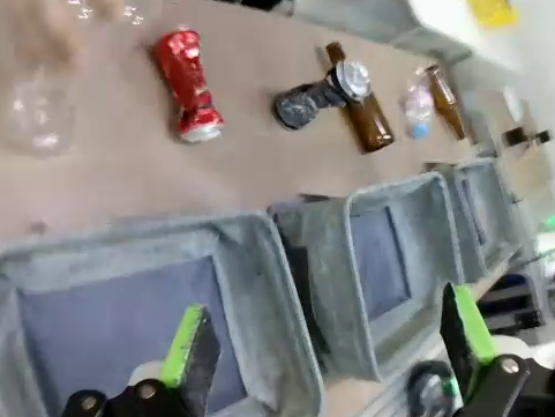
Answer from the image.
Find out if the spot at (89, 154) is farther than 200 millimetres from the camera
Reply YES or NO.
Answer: YES
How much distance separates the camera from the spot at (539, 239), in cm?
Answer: 161.6 centimetres
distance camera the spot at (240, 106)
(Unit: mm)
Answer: 525 millimetres
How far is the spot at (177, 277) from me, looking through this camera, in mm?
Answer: 407 millimetres
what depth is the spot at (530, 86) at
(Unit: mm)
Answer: 2449 millimetres
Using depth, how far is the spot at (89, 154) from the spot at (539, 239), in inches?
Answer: 72.5 inches
